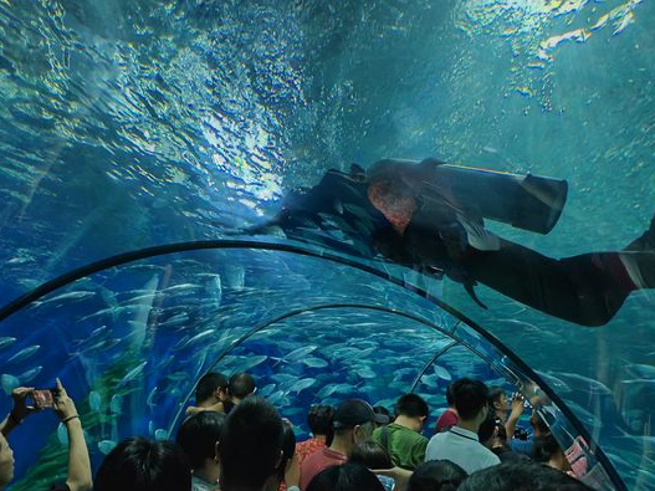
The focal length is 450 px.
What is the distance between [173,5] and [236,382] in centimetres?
422

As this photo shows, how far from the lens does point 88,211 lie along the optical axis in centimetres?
611

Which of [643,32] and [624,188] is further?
[624,188]

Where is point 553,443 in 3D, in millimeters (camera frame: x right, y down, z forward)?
(2462, 2157, 5142)

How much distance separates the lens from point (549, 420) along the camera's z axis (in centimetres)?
520

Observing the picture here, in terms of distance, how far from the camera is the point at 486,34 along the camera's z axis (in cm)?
339

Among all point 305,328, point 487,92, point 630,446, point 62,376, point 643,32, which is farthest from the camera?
point 305,328

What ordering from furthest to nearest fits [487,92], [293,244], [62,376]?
1. [62,376]
2. [293,244]
3. [487,92]

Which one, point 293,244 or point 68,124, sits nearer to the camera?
point 68,124

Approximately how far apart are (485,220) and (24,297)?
5747 mm

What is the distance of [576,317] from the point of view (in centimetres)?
442

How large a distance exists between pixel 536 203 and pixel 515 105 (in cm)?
87

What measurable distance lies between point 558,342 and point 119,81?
5096mm

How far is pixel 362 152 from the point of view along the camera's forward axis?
4346mm

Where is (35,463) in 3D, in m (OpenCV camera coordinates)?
(-5.26, 3.91, 7.95)

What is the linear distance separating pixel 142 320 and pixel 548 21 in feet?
26.4

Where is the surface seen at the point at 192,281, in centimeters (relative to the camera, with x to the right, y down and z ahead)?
(-252, 66, 827)

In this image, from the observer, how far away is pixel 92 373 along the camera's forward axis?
8621mm

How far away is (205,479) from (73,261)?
4.50 meters

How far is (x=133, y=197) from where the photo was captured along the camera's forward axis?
19.6 feet

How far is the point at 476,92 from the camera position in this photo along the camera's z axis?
12.2 ft

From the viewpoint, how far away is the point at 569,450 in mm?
4780

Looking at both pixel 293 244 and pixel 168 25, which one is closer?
pixel 168 25
